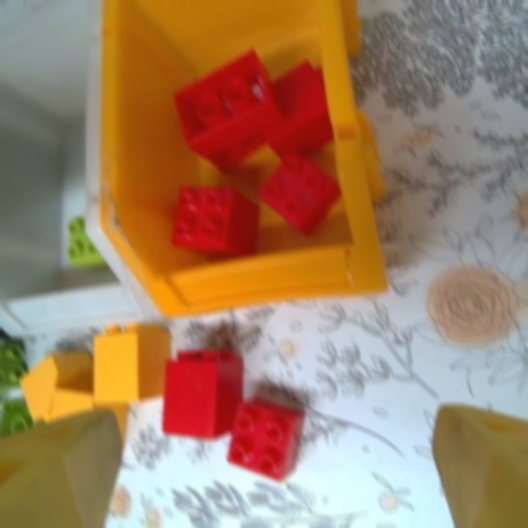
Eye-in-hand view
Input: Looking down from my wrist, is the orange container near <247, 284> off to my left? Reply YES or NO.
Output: YES
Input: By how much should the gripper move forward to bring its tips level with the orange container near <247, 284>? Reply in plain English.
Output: Along the tool axis, the orange container near <247, 284> sits beyond the tool tip by 4.6 in.
